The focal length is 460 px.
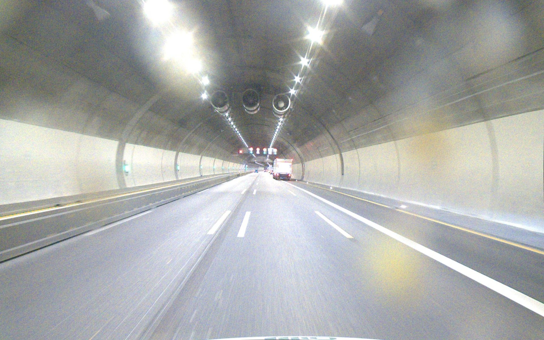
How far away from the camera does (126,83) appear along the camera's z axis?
24.4 metres

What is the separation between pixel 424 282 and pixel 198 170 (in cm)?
6387

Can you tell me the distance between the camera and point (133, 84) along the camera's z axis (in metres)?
25.3

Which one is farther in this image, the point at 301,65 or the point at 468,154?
the point at 301,65

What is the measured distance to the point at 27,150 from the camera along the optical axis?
60.7ft

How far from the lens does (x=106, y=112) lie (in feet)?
82.3

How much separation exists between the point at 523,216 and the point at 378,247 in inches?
226

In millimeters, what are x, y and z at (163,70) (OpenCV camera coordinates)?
(-6533, -5325, 26351)

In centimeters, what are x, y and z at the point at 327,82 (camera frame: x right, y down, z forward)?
(311, -490, 2771)

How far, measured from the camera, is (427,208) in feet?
59.5

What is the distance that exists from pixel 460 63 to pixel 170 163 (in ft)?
122

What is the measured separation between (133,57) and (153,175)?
61.4ft

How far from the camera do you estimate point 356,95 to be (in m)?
25.9

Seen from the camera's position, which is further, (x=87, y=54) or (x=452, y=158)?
(x=87, y=54)

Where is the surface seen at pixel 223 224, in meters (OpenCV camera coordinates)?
(-1.46, 1.49, 12.57)

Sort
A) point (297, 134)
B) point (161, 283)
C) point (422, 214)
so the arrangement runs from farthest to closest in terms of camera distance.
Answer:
point (297, 134) → point (422, 214) → point (161, 283)

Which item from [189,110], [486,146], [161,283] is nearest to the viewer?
[161,283]

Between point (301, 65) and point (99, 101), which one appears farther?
point (301, 65)

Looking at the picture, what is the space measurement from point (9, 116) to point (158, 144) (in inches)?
940

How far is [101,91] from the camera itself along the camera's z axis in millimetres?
22725

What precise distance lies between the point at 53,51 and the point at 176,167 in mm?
34880

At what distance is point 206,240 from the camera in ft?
31.8

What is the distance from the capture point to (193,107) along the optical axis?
4062cm
